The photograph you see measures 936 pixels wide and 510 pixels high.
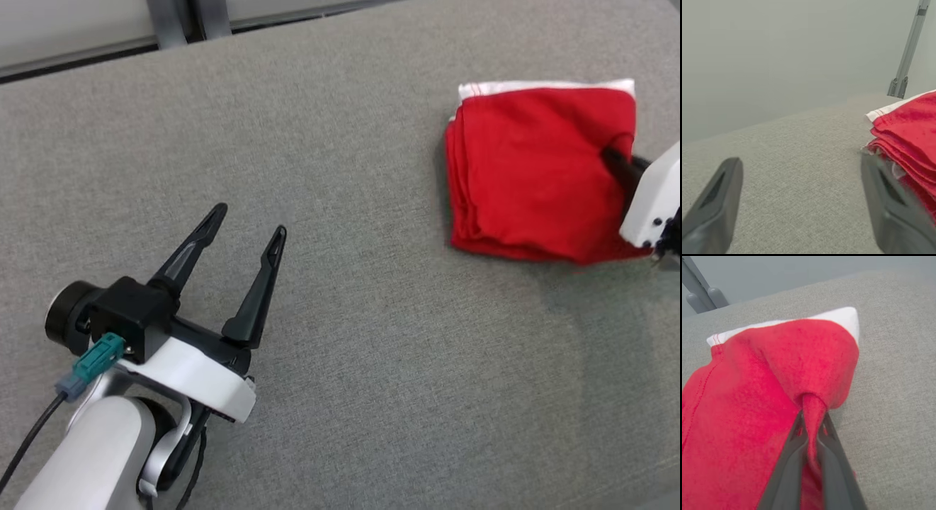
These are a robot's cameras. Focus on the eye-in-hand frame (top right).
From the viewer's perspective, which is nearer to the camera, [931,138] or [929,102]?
[931,138]

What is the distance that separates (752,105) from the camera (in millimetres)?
768

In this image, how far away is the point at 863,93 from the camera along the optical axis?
1083 millimetres

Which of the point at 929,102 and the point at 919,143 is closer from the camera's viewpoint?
the point at 919,143

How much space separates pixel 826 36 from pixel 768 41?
0.194 metres

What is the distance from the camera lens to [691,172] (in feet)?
0.968

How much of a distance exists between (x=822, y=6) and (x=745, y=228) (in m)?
0.680

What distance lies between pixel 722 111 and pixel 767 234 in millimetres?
528

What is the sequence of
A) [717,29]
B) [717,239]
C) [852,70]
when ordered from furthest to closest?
[852,70], [717,29], [717,239]

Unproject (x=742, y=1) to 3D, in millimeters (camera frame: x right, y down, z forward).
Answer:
(-137, -259, 631)

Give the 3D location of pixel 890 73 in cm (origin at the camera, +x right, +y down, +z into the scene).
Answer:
(30.9, -20.1, 114.5)

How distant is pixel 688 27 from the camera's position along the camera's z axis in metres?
0.578

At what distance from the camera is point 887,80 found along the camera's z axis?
3.775 feet

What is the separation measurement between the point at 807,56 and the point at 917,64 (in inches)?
23.59

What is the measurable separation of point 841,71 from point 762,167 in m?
0.686

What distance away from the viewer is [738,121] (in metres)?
0.757

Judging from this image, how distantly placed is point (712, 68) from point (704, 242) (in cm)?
62.5

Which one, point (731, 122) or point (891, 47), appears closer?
point (731, 122)

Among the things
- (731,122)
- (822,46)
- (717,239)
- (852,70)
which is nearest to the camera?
(717,239)

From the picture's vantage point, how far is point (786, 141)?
0.377 meters

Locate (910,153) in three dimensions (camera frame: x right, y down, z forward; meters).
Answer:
(0.098, 0.026, 0.287)

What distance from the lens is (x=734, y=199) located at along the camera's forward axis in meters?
0.088

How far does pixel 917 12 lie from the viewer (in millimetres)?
1081
